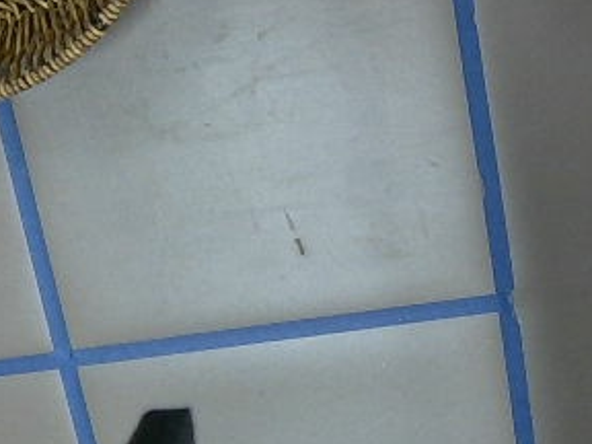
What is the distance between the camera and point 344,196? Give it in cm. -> The camera is 49.3 centimetres from point 344,196.
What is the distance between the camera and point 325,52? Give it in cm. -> The camera is 46.8 centimetres from point 325,52.
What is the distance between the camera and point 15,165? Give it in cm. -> The camera is 51.4 centimetres from point 15,165.
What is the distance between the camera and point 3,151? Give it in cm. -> The camera is 51.2 centimetres from point 3,151.
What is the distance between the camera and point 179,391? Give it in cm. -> The camera is 54.7 centimetres from point 179,391.
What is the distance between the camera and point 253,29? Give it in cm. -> The camera is 47.0 centimetres from point 253,29.
